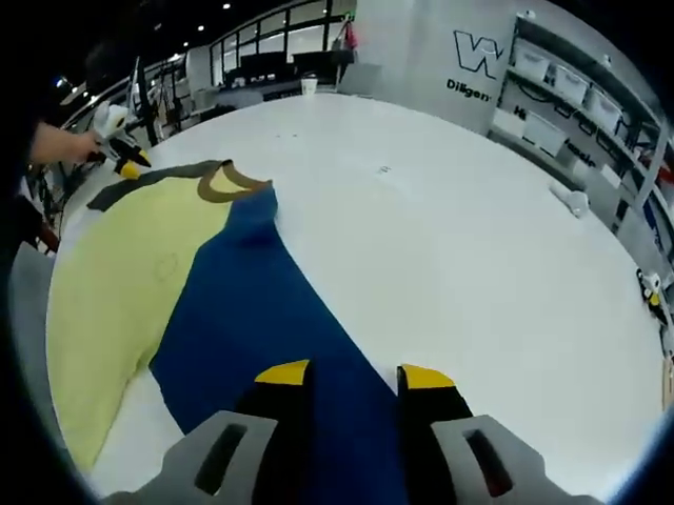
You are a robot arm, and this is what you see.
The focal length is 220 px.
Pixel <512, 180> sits 0.352 metres from the camera.
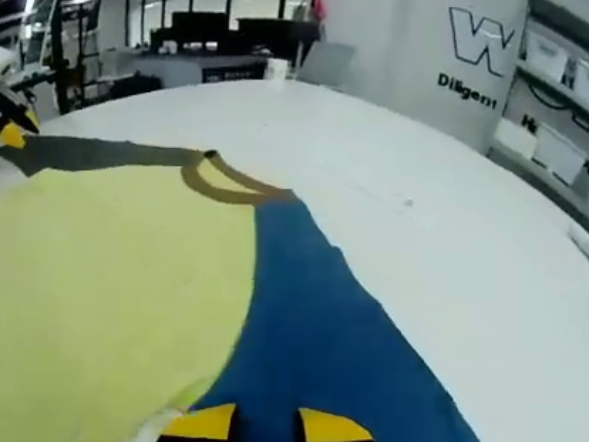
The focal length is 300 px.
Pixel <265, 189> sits 0.306 metres from the camera.
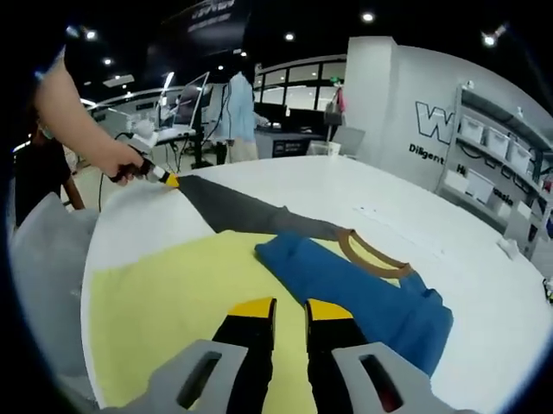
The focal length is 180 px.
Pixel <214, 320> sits 0.156 metres from the camera.
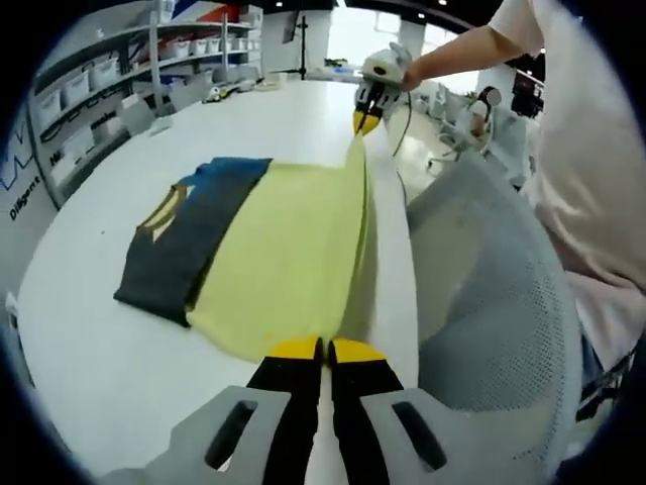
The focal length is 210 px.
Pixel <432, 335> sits 0.215 metres from the camera.
